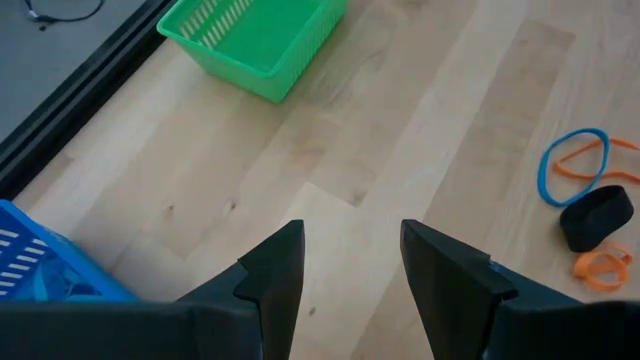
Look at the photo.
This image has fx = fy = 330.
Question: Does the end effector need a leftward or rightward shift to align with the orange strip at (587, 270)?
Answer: right

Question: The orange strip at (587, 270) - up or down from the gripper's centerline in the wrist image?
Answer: down

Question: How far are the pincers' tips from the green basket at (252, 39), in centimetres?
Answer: around 27.5 centimeters

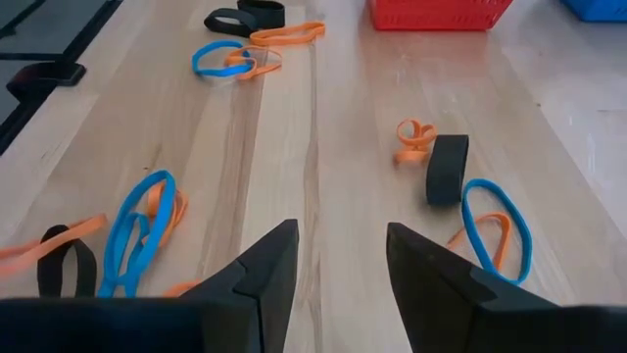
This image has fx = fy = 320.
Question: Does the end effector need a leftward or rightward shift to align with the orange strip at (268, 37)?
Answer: left

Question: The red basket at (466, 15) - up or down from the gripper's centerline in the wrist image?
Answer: up

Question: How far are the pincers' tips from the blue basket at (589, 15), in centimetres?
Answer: around 42.3 centimeters

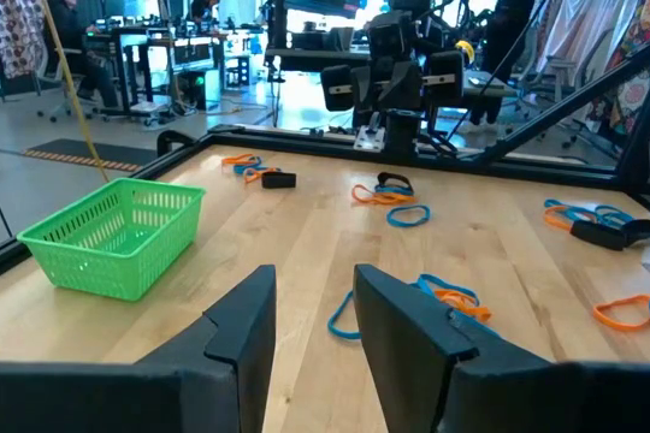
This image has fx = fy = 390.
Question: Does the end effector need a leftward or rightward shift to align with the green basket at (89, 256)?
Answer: left

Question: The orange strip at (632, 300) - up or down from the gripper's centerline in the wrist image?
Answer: down

